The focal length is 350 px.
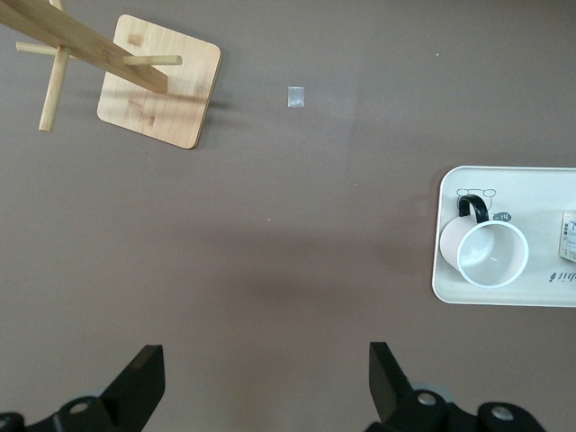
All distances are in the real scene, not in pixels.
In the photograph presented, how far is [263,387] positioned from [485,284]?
398 millimetres

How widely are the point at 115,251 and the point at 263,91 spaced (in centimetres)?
35.6

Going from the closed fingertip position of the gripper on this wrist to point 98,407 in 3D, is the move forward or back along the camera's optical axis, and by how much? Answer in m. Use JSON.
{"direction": "back", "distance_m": 0.060}

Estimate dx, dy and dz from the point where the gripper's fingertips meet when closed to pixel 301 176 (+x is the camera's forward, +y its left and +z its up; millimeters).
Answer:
(380, -26, 129)

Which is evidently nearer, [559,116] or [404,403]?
[404,403]

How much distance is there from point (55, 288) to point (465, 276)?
66.1 cm

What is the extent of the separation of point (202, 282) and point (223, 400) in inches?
8.72

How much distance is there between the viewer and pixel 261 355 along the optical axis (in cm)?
59.6

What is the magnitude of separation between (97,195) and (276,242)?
302mm

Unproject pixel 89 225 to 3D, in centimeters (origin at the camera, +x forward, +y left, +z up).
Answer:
(57.4, 33.3, -0.9)

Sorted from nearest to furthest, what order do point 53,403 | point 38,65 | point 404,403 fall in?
1. point 404,403
2. point 38,65
3. point 53,403

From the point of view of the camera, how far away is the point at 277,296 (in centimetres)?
57.7

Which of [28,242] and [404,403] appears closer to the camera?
[404,403]

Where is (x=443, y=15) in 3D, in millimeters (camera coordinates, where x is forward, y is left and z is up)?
(498, -220, 295)

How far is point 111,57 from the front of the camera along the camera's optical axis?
367 mm

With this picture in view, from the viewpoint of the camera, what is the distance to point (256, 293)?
1.897 feet

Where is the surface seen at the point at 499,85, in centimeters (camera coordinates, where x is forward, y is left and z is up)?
(50.9, -30.7, 19.9)

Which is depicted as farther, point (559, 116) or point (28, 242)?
point (28, 242)

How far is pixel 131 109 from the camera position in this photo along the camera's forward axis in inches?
21.08

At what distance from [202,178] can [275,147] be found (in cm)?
12.6

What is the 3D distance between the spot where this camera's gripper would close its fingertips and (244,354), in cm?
46.9

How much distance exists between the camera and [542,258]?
54.7 cm

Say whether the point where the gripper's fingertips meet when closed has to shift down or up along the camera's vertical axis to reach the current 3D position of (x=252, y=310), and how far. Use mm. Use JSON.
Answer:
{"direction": "down", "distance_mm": 90}

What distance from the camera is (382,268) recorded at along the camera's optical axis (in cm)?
56.2

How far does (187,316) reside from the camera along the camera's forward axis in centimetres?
59.1

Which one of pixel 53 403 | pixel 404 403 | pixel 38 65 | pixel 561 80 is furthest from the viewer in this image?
pixel 53 403

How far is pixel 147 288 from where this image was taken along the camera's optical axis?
1.923 ft
